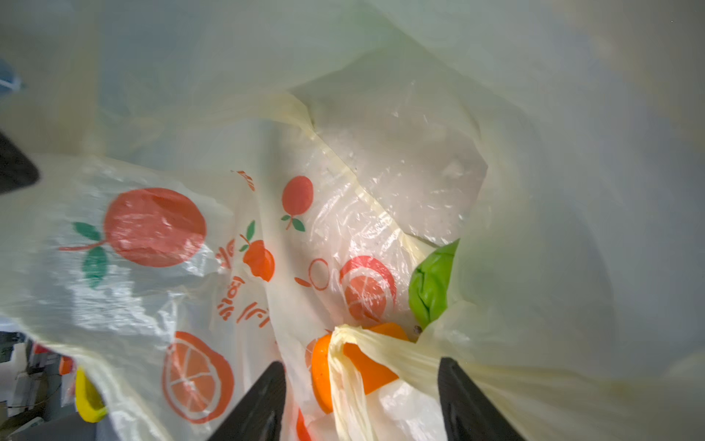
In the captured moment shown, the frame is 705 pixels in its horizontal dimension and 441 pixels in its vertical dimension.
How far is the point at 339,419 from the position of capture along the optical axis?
150 mm

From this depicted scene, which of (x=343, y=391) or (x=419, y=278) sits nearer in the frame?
(x=343, y=391)

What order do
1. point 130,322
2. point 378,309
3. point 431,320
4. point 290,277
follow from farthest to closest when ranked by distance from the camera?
point 290,277, point 378,309, point 431,320, point 130,322

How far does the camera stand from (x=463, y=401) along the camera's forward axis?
0.072m

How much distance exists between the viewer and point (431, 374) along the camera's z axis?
0.419 ft

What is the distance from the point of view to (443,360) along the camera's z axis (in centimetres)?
9.3

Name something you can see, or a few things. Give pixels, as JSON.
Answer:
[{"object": "twisted handle strip", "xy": [343, 366]}, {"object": "orange fruit", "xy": [366, 362]}]

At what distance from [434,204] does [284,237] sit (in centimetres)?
15.1

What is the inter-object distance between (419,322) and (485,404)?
0.133m

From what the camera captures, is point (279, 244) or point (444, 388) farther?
point (279, 244)

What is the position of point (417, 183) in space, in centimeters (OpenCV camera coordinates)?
(5.0, -3.8, 21.1)

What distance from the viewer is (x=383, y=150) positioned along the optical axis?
22.8cm

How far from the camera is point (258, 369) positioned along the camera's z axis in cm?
18.9

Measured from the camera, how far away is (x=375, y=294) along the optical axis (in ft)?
0.727

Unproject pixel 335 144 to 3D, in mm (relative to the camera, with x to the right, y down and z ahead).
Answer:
(-24, -82, 255)

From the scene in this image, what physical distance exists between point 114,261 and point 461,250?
22.3 centimetres

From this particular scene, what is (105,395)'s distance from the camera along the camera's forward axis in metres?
0.128

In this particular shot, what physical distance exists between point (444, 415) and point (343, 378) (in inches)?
3.38
